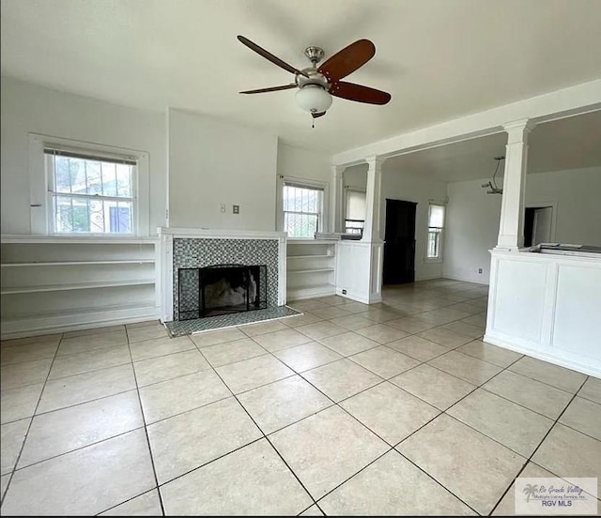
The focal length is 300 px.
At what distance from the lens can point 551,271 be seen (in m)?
2.94

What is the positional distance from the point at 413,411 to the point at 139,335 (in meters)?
2.81

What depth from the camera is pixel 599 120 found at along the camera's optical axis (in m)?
3.57

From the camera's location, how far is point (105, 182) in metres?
3.67

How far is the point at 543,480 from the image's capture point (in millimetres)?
1543

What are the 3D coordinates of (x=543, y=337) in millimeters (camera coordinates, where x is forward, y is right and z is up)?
(3000, 2401, -776)

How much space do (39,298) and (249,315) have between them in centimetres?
226

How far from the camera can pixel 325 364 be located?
271 centimetres

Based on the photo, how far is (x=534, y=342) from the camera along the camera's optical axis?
3.06 metres

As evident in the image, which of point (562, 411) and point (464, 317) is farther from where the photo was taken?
point (464, 317)

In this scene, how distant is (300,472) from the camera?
5.07ft

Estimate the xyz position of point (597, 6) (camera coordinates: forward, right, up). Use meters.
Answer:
(1.88, 1.85, 1.57)

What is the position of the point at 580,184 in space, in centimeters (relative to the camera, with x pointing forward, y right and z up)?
(588, 543, 145)

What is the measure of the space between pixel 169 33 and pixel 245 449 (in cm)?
291

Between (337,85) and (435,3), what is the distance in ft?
2.56

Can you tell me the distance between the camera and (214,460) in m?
1.61

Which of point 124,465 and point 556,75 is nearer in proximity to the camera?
point 124,465

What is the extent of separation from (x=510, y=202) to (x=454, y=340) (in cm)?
163

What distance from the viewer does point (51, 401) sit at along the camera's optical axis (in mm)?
2051

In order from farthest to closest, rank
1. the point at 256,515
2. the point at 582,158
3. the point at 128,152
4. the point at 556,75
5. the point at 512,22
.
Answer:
the point at 582,158, the point at 128,152, the point at 556,75, the point at 512,22, the point at 256,515

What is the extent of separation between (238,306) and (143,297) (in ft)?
4.07

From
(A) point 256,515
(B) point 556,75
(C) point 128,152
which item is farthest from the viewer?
(C) point 128,152

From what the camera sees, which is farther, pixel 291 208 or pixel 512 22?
pixel 291 208
